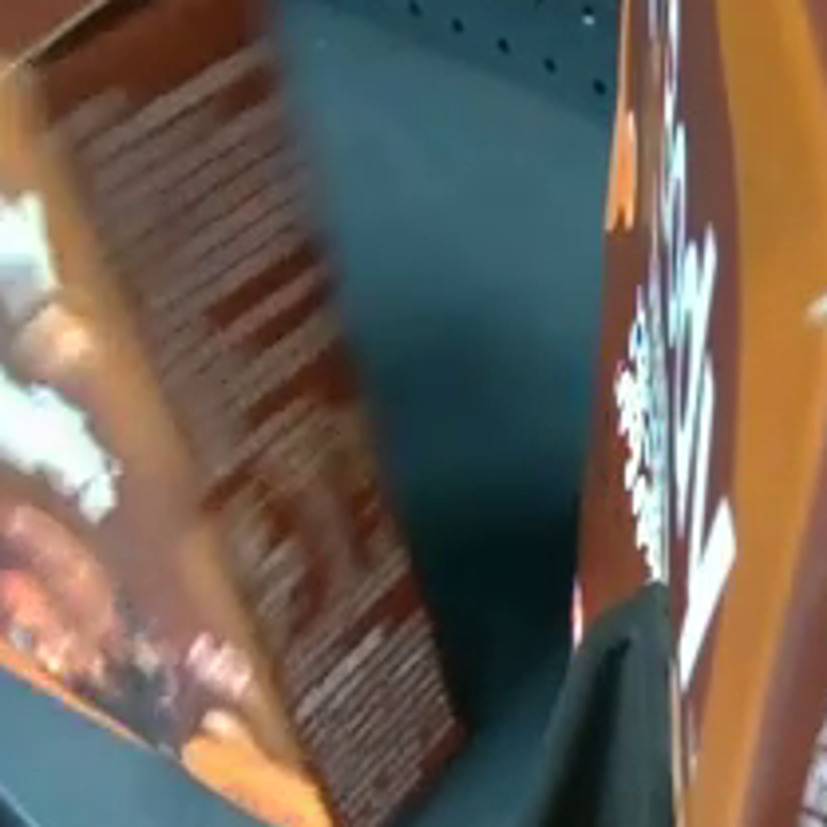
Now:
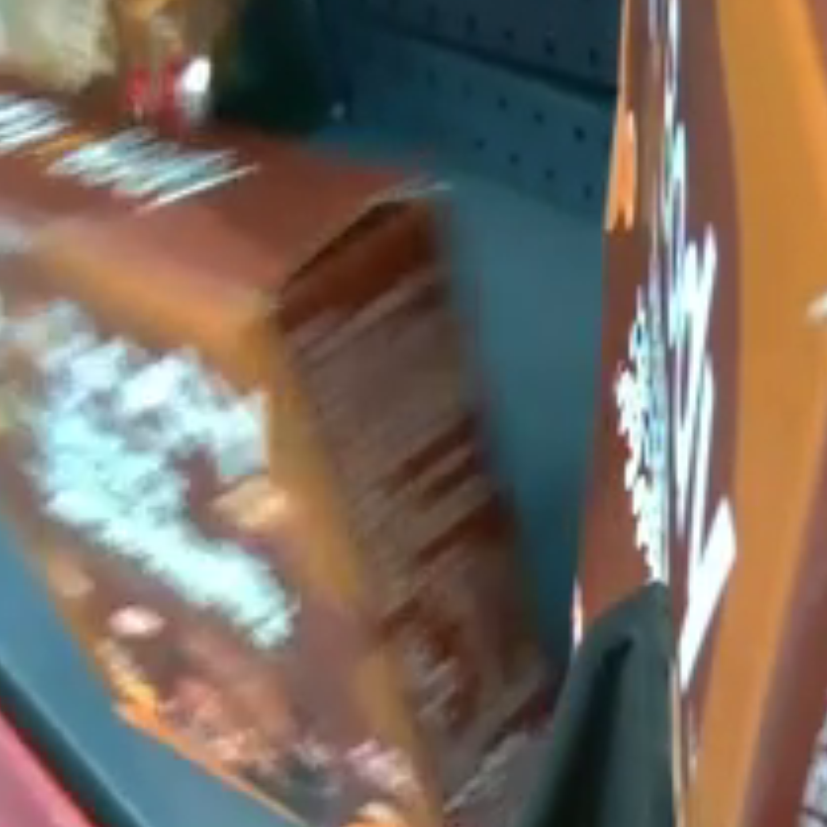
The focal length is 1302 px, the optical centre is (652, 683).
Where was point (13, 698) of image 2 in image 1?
out of view
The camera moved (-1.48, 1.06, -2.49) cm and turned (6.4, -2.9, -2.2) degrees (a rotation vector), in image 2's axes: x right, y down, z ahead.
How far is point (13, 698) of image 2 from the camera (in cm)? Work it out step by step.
In image 1: out of view, so can't triangulate
Depth ≈ 39.1 cm
